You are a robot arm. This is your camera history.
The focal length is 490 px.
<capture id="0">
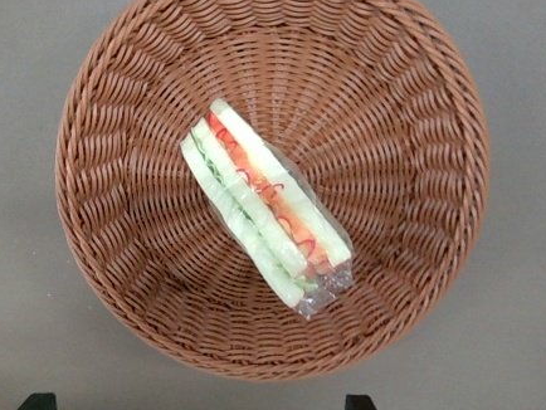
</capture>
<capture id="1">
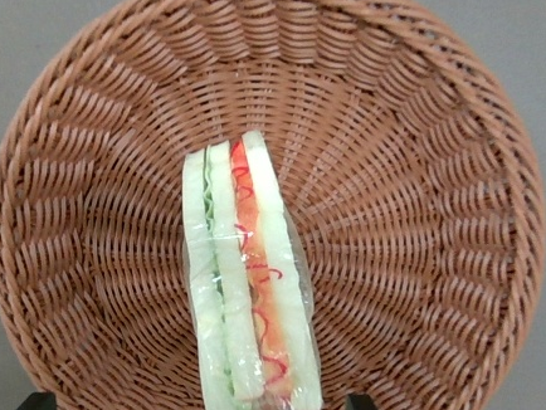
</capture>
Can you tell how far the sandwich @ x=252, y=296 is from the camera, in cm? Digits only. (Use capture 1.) 21.1
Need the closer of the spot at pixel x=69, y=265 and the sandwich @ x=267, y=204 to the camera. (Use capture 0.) sandwich @ x=267, y=204
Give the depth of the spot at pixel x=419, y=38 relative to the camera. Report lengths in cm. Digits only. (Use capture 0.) 31.1
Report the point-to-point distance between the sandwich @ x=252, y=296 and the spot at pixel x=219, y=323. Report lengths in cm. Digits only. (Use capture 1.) 1.9
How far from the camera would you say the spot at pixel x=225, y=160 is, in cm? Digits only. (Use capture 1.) 25.8
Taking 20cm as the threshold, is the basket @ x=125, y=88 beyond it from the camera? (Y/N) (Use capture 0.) Y.
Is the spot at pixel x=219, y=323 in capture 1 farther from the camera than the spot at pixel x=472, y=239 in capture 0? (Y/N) N.
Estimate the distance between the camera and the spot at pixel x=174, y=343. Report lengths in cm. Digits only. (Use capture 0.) 35.6
